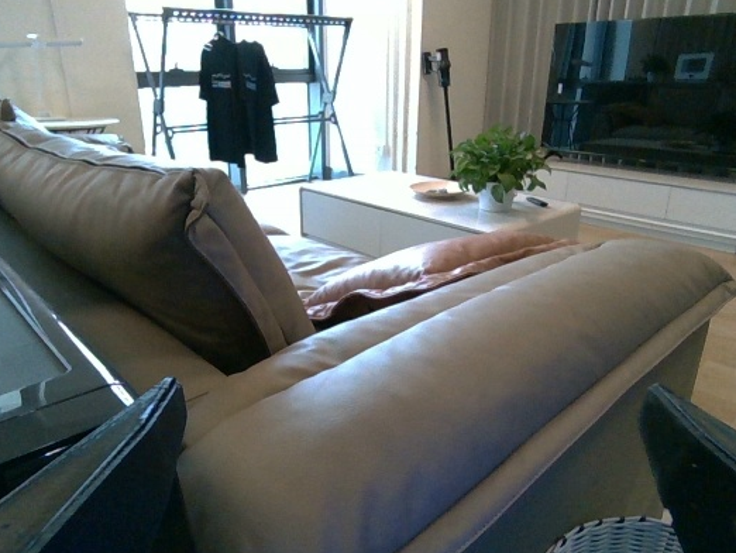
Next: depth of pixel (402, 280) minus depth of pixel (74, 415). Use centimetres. 76.2cm
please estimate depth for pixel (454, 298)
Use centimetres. 76.0cm
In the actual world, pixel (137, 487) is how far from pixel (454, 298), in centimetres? 69.6cm
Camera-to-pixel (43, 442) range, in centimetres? 25.3cm
